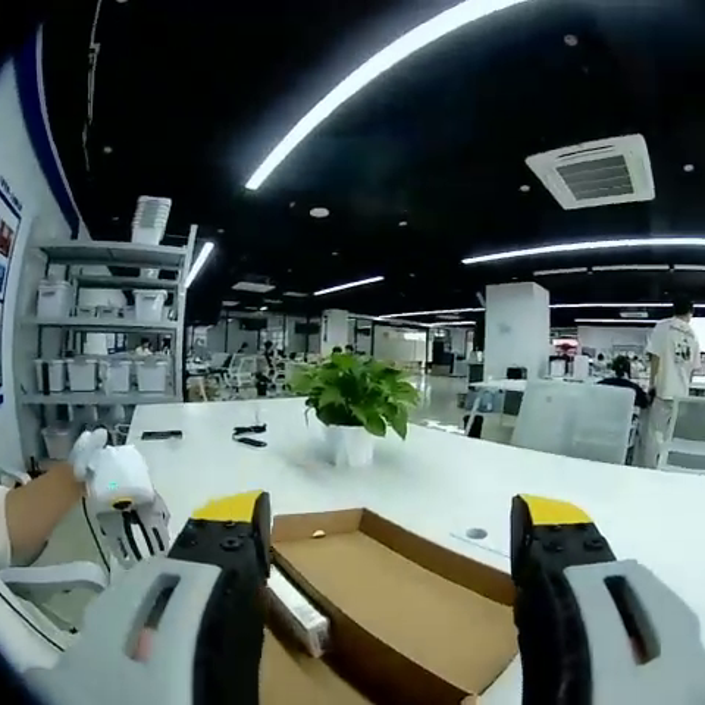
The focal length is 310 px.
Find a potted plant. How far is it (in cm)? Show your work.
Position in the image: (360, 395)
Endpoints: (333, 354), (381, 435)
Size in the image = √((381 - 333)² + (435 - 354)²) = 94 px
Physical size ≈ 24.6 cm
Distance = focal length × physical size / size in the image = 310 × 24.6 / 94 = 81.1 cm
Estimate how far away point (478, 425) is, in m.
3.875
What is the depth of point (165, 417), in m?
1.158
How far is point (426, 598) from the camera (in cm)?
25.4
